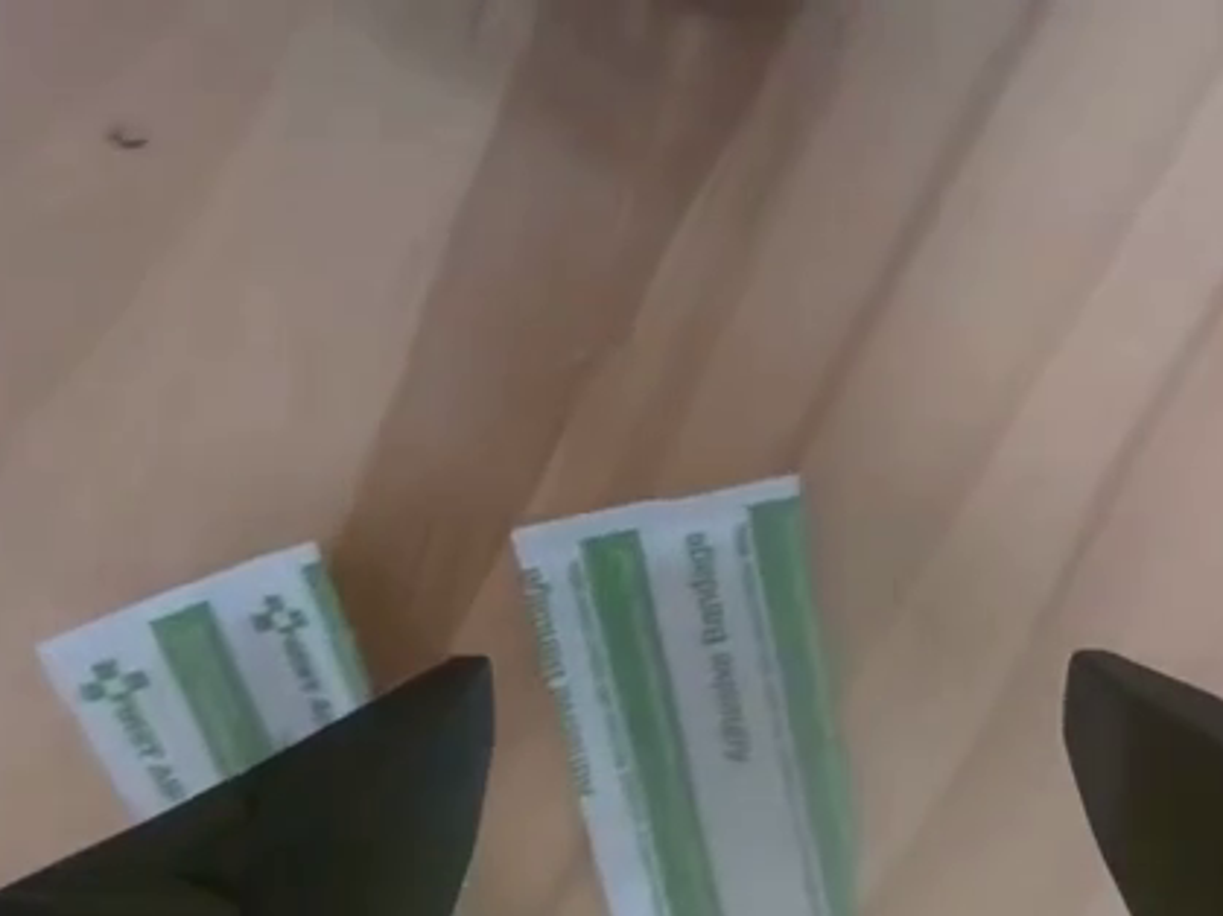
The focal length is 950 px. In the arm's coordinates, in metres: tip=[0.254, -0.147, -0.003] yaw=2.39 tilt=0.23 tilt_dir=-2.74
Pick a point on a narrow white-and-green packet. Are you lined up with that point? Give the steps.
Narrow white-and-green packet: pixel (664, 581)
Spot straight below the gripper: (781, 667)
Gap right in the image ≈ -0.014 m
Gap up in the image ≈ 0.012 m
Image right, in the arm's axes = (cos(yaw), sin(yaw)) = (cos(2.39), sin(2.39)) = (-0.731, 0.683)
Image up, in the arm's axes = (-sin(yaw), cos(yaw)) = (-0.683, -0.731)
Move = gap right · image right + gap up · image up = -0.014 · (-0.731, 0.683) + 0.012 · (-0.683, -0.731) = (0.002, -0.018) m
Goal = tip + move = (0.254, -0.147) + (0.002, -0.018) = (0.256, -0.165) m
Length of the move = √(0.002² + (-0.018)²) = 0.018 m
Lined up (within 0.02 m)? 0.018 < 0.02, so yes
